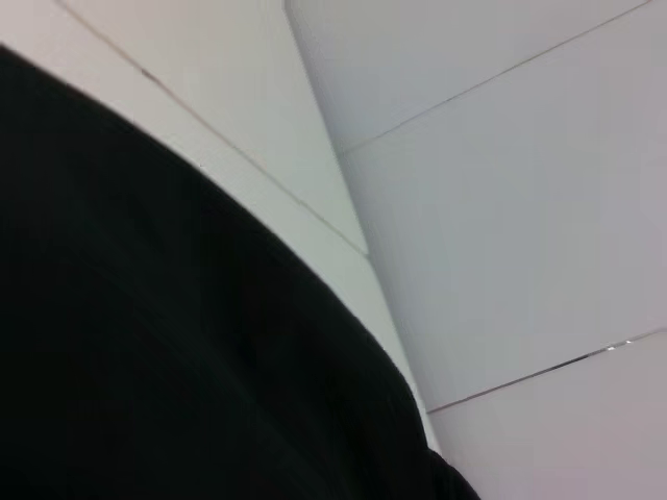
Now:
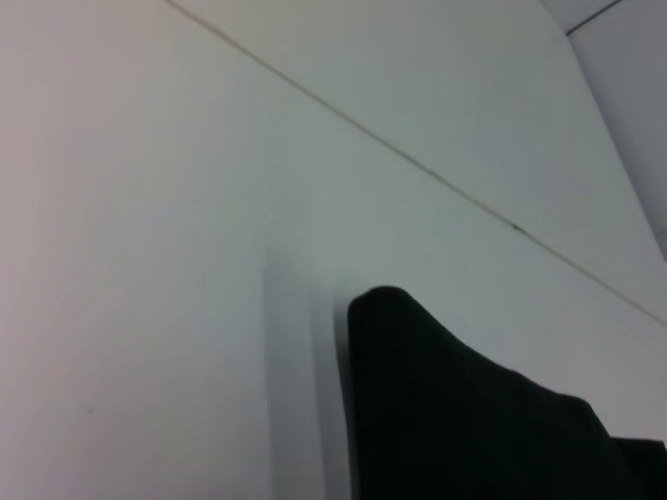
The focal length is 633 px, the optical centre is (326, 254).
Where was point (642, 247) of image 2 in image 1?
[315, 153]
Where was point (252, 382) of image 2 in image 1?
out of view
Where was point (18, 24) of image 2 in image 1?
out of view
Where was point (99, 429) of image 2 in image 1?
out of view
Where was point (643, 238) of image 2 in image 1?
[317, 146]
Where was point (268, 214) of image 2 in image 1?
out of view
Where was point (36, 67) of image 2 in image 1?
out of view
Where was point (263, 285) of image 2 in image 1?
out of view
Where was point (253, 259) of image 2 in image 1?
out of view
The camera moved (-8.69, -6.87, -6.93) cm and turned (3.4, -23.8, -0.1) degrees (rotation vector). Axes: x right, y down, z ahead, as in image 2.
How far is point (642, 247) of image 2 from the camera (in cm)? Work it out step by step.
Match in image 1: (315, 153)
Lens distortion: small
Corrected for the turn = (315, 153) rotated by (-3.4, 23.8, 0.1) degrees = (591, 185)
Disparity in y = 185 - 247 = -62 px
Pixels from centre = 185 - 254 = -69 px
Depth = (focal length * move down - pixels from centre * move ahead) / disparity = (633 * (-6.87) - (-69) * (-6.93)) / (-62) = (-4348.71 - 478.17) / (-62) = -4826.88 / (-62) = 77.9 cm
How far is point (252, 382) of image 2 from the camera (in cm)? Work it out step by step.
Match in image 1: out of view, so can't triangulate
Estimated depth ~ 21.1 cm
